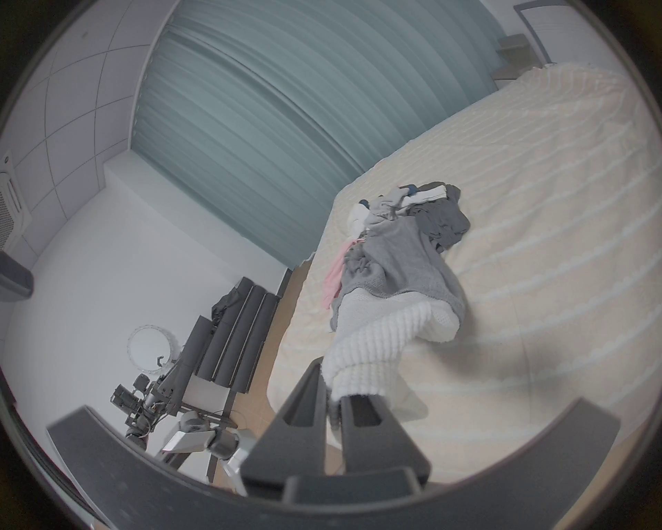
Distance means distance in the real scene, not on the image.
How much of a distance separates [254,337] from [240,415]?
0.85m

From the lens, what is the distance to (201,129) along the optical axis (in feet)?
3.90

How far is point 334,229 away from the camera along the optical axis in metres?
1.00

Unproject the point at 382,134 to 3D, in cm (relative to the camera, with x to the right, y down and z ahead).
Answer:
(39.3, -98.8, 112.3)

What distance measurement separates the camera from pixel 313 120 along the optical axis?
3.647ft

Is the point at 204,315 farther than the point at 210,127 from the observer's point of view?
Yes

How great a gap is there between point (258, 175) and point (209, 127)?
2.231 feet

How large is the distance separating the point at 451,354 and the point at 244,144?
190.1cm

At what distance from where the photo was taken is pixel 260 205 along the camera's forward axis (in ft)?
5.91

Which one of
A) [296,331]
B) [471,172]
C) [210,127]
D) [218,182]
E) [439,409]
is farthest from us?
[218,182]

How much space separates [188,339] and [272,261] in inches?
54.00

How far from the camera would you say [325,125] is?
1132 millimetres

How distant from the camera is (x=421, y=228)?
414 millimetres

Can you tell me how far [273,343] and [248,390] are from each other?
577 millimetres

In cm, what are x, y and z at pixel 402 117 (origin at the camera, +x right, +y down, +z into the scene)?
(52.6, -107.2, 100.0)

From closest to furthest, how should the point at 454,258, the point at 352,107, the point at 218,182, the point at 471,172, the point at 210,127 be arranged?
the point at 454,258 → the point at 471,172 → the point at 352,107 → the point at 210,127 → the point at 218,182

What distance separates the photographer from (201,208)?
1.86 metres

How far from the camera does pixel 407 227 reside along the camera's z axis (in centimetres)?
42.7

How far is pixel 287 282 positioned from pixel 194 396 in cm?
175.1

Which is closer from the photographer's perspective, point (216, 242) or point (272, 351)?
point (272, 351)

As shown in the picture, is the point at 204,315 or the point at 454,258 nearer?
the point at 454,258

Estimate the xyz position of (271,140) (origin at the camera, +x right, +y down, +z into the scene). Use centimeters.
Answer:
(-49.0, -105.9, 127.2)

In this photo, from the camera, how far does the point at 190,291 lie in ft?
5.82
